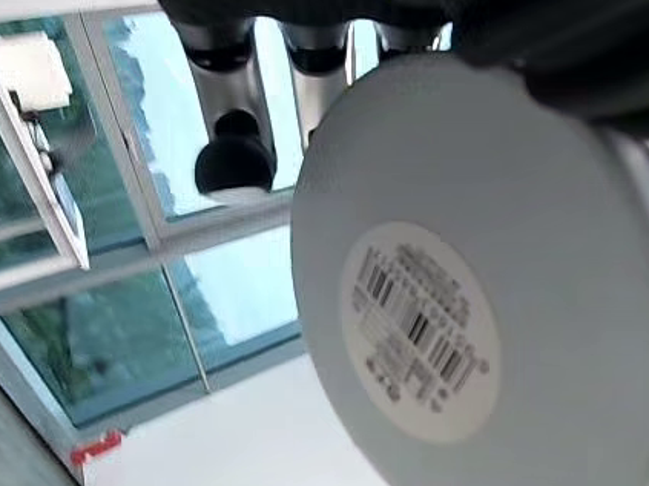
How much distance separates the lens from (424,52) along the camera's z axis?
3.10 inches

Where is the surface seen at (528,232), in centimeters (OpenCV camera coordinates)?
(3.0, -0.2, 6.7)

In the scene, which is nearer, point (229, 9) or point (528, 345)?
point (528, 345)

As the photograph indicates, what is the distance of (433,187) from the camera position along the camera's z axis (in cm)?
8.1

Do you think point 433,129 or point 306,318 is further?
point 306,318

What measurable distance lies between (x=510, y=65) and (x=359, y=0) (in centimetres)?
3.6

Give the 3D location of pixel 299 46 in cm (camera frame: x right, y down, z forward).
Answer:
(-0.6, -4.8, 11.9)

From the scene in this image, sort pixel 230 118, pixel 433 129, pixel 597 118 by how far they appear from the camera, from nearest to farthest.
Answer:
pixel 597 118 < pixel 433 129 < pixel 230 118

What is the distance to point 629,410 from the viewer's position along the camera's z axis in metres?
0.06

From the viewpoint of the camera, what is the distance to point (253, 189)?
0.12 m

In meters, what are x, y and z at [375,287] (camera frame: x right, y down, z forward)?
(0.011, 0.010, 0.101)

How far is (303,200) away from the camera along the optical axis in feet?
0.39

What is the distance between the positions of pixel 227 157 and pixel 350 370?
0.199 ft

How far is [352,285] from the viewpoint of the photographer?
10.8 cm

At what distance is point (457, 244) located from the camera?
7.9 centimetres

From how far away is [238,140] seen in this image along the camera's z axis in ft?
0.41

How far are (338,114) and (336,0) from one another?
0.068ft

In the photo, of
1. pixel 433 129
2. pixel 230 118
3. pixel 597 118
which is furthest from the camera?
pixel 230 118

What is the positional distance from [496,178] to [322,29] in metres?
0.06

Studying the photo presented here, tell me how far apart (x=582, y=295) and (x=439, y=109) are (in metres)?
0.04

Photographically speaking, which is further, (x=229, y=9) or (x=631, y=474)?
(x=229, y=9)

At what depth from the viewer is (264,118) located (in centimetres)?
12.9
